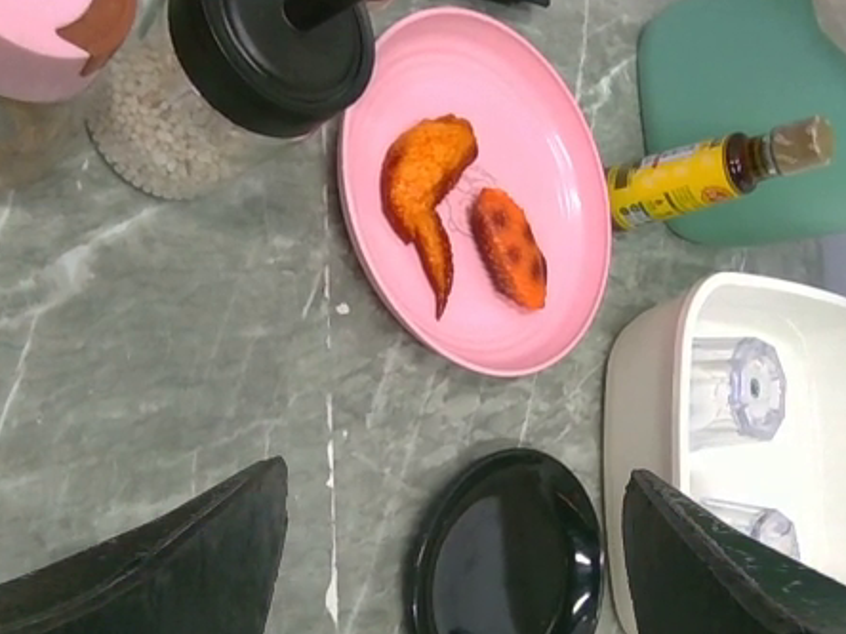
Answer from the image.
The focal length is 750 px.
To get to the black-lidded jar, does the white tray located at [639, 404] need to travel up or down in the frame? up
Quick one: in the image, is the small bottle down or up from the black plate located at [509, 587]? up
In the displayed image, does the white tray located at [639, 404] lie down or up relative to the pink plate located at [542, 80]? down
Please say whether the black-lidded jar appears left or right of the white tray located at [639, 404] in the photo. left
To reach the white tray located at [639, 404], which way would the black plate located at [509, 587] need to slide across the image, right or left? right
